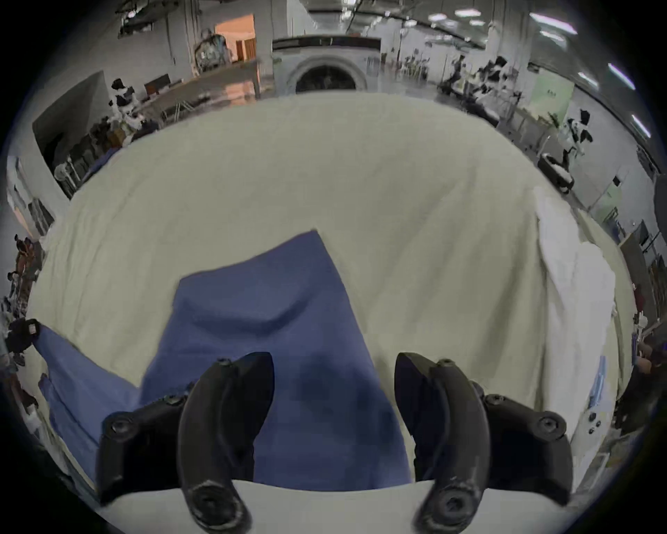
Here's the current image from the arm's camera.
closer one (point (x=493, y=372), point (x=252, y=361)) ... point (x=252, y=361)
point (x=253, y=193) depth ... 202mm
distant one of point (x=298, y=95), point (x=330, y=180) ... point (x=298, y=95)
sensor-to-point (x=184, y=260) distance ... 161mm
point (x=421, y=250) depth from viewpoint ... 163mm
